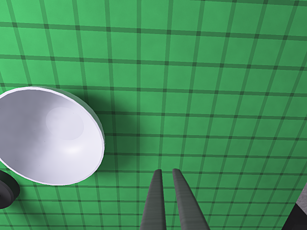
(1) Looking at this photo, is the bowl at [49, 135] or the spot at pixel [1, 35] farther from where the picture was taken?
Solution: the bowl at [49, 135]
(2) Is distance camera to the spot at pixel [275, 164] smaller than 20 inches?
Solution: yep
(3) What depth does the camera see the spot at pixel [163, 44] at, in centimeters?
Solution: 23.6 centimeters
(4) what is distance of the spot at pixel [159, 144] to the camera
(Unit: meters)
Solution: 0.302 meters
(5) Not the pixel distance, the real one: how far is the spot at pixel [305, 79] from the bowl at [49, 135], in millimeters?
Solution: 418 millimeters
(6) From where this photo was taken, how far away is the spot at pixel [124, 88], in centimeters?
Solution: 25.9 centimeters
